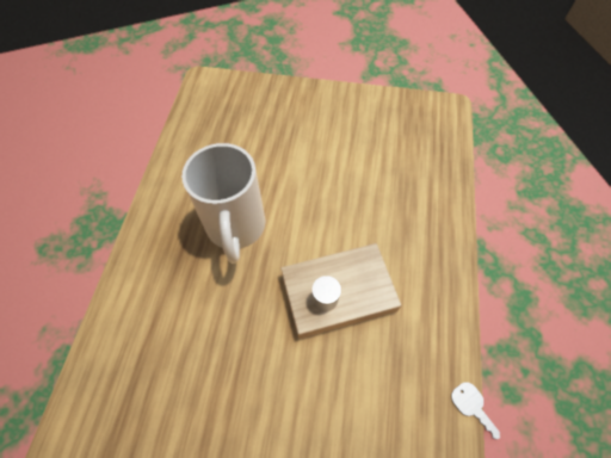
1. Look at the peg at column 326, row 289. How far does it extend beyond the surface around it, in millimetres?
28
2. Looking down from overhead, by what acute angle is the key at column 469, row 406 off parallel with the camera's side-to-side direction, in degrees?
57
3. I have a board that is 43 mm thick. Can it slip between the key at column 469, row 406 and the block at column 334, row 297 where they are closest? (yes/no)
Yes
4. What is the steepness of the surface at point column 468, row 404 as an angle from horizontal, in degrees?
0
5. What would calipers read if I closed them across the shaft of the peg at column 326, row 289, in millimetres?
26
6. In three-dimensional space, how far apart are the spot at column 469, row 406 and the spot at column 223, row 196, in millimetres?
336
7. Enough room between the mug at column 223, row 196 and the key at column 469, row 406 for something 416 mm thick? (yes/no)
No
